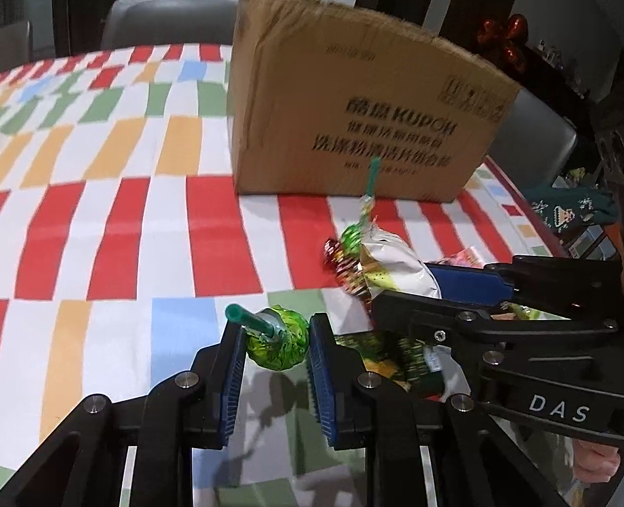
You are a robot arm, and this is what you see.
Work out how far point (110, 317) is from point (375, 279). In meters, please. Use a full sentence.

The distance of point (110, 317) from point (375, 279) is about 0.147 m.

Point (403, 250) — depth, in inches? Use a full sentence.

The camera sees point (403, 250) at a depth of 5.4 in.

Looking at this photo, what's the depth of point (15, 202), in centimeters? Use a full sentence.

In camera coordinates, point (15, 202) has a depth of 16.9 cm.

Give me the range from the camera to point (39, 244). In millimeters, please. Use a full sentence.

From the viewpoint of this photo, point (39, 244) is 157 mm away.

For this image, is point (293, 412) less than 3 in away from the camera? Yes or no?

no

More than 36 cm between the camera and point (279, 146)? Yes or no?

no

